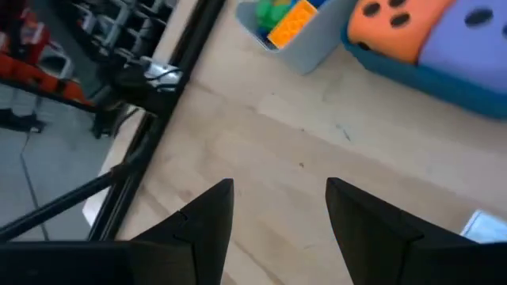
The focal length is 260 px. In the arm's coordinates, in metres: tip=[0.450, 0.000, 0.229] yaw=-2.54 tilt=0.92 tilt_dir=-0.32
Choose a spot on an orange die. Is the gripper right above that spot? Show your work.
Orange die: pixel (400, 23)
Going straight down, the gripper lands at: (392, 213)
Offset right in the picture ≈ 0.049 m
Offset up in the picture ≈ 0.165 m
Picture right, in the arm's axes = (cos(yaw), sin(yaw)) = (cos(-2.54), sin(-2.54)) = (-0.824, -0.566)
Picture up, in the arm's axes = (-sin(yaw), cos(yaw)) = (0.566, -0.824)
Move = offset right × picture right + offset up × picture up = 0.049 × (-0.824, -0.566) + 0.165 × (0.566, -0.824) = (0.053, -0.164) m
Goal = tip + move = (0.450, 0.000) + (0.053, -0.164) = (0.503, -0.164) m
Length of the move = √(0.053² + (-0.164)²) = 0.172 m
Lined up (within 0.02 m)? 0.172 ≥ 0.02, so no
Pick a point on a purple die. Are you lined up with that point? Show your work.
Purple die: pixel (471, 32)
Going straight down, the gripper lands at: (392, 213)
Offset right in the picture ≈ 0.095 m
Offset up in the picture ≈ 0.133 m
Picture right, in the arm's axes = (cos(yaw), sin(yaw)) = (cos(-2.54), sin(-2.54)) = (-0.824, -0.566)
Picture up, in the arm's axes = (-sin(yaw), cos(yaw)) = (0.566, -0.824)
Move = offset right × picture right + offset up × picture up = 0.095 × (-0.824, -0.566) + 0.133 × (0.566, -0.824) = (-0.003, -0.163) m
Goal = tip + move = (0.450, 0.000) + (-0.003, -0.163) = (0.447, -0.163) m
Length of the move = √((-0.003)² + (-0.163)²) = 0.163 m
Lined up (within 0.02 m)? 0.163 ≥ 0.02, so no
